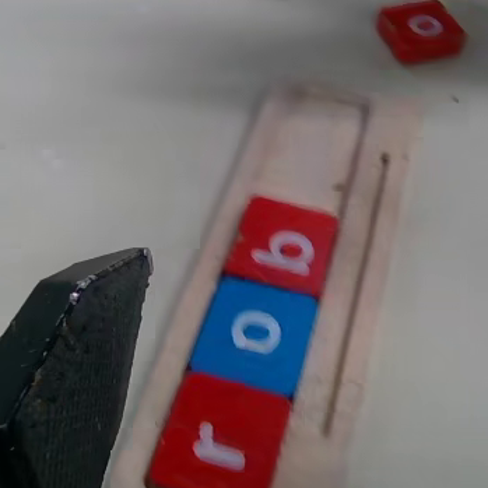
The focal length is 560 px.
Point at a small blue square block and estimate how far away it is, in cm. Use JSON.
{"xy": [253, 339], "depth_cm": 16.2}
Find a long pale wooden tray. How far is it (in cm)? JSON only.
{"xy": [327, 150], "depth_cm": 20.8}
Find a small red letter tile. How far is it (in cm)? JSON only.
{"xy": [216, 453], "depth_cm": 14.3}
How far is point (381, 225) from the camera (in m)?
0.191
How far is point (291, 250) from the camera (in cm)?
17.9
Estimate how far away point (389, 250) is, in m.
0.186
